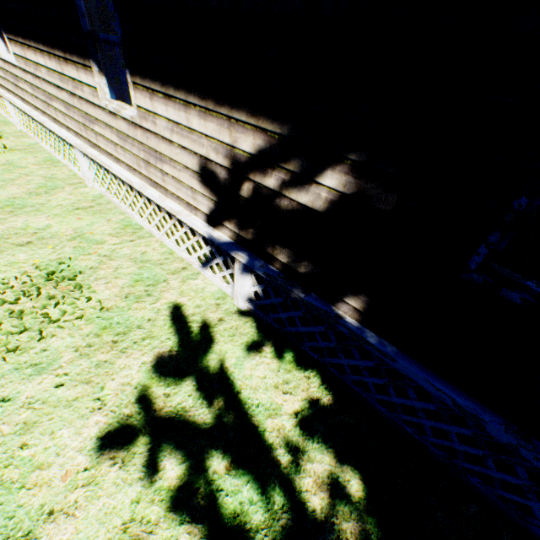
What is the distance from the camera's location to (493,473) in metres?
2.35

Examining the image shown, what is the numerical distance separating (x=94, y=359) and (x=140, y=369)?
56 centimetres

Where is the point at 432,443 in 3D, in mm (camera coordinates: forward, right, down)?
(2686, 1616, 1725)

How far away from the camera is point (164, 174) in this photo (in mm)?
3688

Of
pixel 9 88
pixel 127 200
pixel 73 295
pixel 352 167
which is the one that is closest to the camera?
pixel 352 167

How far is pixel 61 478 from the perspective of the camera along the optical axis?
2279 mm

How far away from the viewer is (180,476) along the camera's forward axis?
238cm

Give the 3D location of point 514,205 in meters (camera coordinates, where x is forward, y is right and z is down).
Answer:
(1.42, 1.28, -0.34)

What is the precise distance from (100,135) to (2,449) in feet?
14.5

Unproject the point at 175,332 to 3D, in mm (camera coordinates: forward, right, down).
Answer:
(3492, -1228, 802)

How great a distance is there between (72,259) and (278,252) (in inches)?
140

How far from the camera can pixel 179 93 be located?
2791 millimetres

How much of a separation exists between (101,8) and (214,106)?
15.2 ft

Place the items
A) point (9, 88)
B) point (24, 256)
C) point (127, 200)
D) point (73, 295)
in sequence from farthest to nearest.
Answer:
point (9, 88) > point (127, 200) > point (24, 256) > point (73, 295)

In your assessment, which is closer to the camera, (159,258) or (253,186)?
(253,186)

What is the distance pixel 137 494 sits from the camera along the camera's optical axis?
7.41ft

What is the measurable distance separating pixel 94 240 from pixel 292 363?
399 centimetres

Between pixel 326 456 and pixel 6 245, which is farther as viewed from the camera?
pixel 6 245

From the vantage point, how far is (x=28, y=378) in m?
2.86

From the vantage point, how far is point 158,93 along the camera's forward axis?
3021 millimetres

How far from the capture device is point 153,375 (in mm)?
3037

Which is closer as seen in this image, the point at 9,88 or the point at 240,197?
the point at 240,197

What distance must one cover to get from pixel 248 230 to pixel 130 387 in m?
2.12
